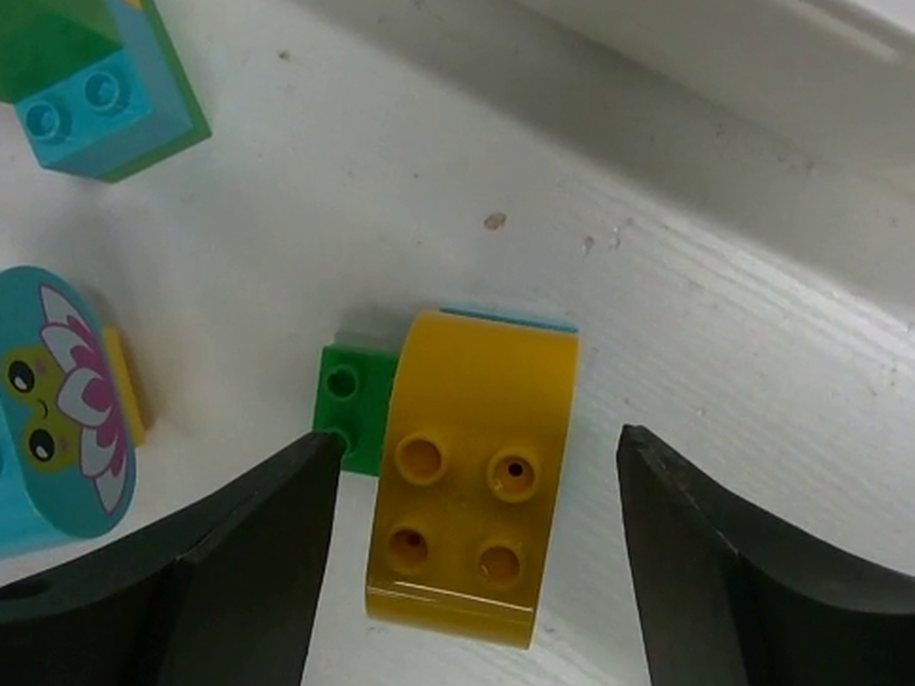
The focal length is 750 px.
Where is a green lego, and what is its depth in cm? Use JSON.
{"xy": [354, 373], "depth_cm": 18.4}
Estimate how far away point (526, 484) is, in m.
0.140
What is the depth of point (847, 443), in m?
0.192
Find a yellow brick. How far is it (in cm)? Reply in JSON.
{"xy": [484, 390], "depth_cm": 14.2}
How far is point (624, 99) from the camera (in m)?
0.188
